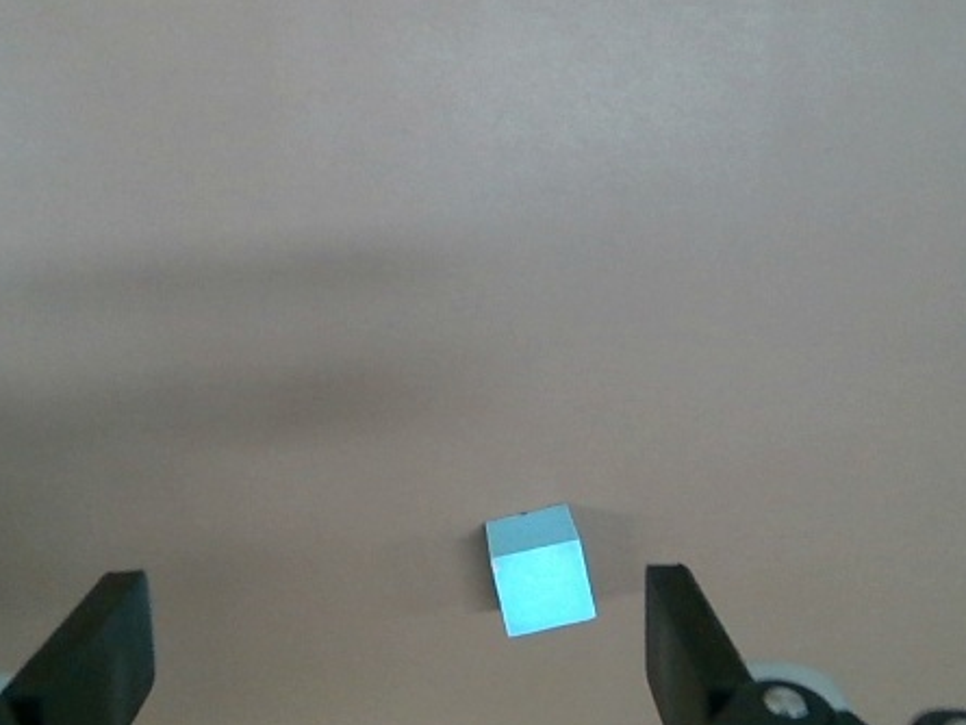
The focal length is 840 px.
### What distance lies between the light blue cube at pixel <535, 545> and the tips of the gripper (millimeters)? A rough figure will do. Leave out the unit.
426

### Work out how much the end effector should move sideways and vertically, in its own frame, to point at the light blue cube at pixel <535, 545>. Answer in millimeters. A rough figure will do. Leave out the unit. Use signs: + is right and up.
(67, -170)

